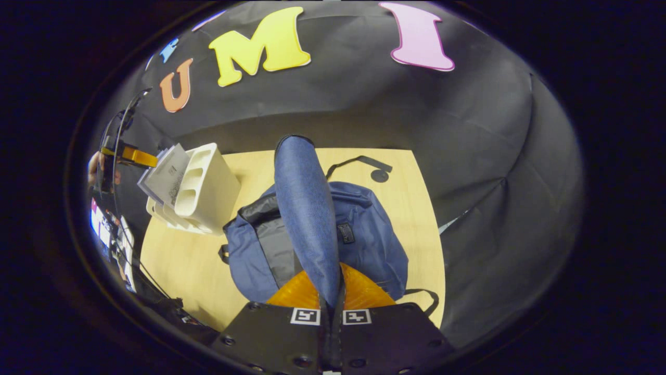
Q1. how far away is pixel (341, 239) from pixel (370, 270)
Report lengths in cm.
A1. 9.4 centimetres

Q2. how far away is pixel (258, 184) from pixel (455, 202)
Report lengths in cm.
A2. 85.2 centimetres

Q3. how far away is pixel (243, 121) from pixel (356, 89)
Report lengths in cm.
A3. 40.2 centimetres

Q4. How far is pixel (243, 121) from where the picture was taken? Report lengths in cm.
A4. 49.5 centimetres

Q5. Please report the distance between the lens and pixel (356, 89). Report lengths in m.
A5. 0.364 metres

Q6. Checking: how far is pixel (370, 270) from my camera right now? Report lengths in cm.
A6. 29.9 centimetres

